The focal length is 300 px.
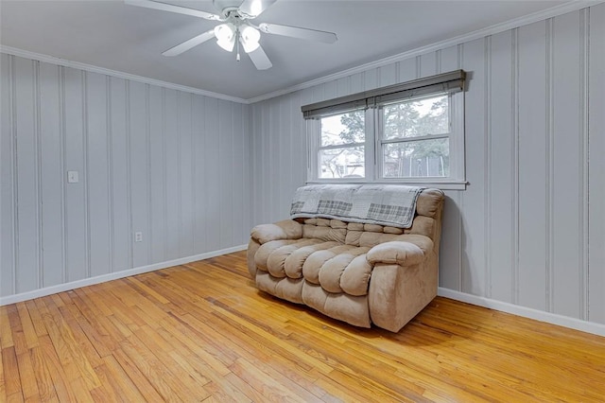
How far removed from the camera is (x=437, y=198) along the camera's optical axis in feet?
8.36

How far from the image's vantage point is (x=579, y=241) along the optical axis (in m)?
2.13

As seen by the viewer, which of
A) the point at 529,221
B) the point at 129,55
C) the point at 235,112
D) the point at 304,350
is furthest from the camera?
the point at 235,112

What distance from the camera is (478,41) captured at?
2.49m

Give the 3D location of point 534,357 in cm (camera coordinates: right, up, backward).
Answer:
(140, -94, -183)

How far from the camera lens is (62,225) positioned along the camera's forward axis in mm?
2994

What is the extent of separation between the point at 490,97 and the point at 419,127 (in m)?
0.60

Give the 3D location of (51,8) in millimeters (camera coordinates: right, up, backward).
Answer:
(-1712, 1319, -2074)

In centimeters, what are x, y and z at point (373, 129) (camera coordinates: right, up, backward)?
(74, 75, -316)

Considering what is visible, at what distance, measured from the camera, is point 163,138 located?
146 inches

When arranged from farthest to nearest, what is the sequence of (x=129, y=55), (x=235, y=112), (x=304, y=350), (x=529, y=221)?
(x=235, y=112) → (x=129, y=55) → (x=529, y=221) → (x=304, y=350)

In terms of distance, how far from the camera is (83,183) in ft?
10.2

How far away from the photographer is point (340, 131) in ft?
11.6

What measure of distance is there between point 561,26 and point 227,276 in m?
3.60

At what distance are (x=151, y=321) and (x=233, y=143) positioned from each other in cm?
273

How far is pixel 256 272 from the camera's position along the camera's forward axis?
2916 millimetres

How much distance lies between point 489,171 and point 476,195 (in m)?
0.21

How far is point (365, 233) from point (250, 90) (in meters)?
2.49

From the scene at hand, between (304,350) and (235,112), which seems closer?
(304,350)

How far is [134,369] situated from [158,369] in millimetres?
137

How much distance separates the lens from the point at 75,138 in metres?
3.06

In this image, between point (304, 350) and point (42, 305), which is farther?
point (42, 305)

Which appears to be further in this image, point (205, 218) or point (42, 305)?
point (205, 218)
